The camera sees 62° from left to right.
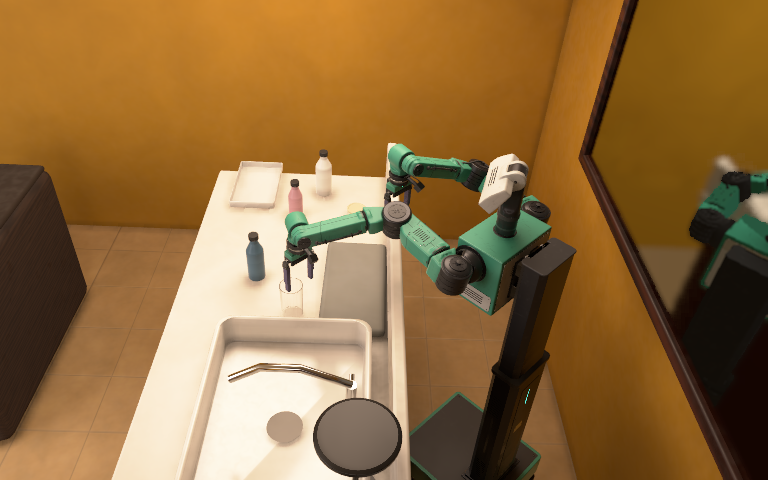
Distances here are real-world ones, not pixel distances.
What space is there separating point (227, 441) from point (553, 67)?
7.955ft

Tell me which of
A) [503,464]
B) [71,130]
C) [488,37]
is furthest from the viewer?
[71,130]

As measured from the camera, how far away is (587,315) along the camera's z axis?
8.737 feet

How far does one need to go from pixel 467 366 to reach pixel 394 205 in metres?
1.51

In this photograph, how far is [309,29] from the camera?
121.60 inches

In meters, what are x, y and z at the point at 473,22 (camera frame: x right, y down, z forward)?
(0.431, -1.048, 3.072)

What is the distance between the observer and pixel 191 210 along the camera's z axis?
148.59 inches

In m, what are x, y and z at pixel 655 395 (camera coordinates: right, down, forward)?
(0.867, 0.497, 2.037)

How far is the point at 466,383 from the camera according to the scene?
307.4cm

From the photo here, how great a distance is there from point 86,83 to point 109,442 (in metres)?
1.78

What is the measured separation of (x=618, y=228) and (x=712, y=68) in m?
0.62

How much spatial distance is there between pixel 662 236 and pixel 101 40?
2.72 metres

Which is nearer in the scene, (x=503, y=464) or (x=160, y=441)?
(x=160, y=441)

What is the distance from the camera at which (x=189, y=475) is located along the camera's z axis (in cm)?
160.1

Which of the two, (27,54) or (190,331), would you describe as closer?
(190,331)

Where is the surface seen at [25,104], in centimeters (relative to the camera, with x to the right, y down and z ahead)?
(-187.4, -70.8, 333.2)

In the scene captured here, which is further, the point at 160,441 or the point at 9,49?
the point at 9,49

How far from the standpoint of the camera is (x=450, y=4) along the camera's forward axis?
9.897 ft

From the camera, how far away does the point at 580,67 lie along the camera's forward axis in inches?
112.94

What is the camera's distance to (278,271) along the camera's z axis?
89.88 inches

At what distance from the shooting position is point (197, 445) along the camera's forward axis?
5.485 ft

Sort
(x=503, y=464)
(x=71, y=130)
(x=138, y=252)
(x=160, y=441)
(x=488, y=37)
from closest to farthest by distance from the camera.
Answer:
(x=160, y=441) → (x=503, y=464) → (x=488, y=37) → (x=71, y=130) → (x=138, y=252)

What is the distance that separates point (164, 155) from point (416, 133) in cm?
139.9
